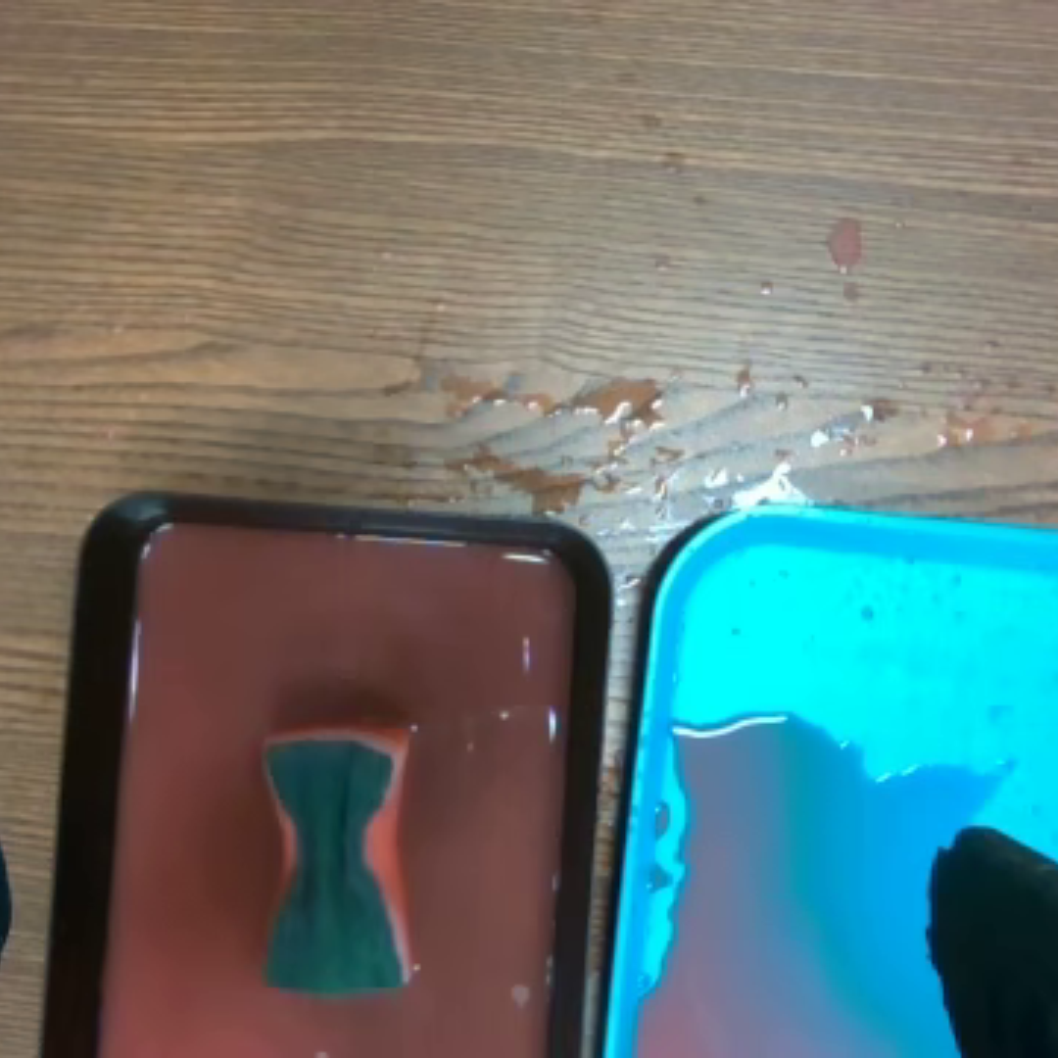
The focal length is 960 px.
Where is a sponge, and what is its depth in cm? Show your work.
Pixel: (336, 862)
Endpoints: (337, 730), (337, 994)
Size in pixels = 994 - 730 = 264 px
True size: about 9.2 cm
Distance = focal length * true size / size in pixels = 960 * 9.2 / 264 = 33.5 cm
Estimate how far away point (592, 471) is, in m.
0.376
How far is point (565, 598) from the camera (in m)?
0.369
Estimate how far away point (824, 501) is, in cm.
37.6
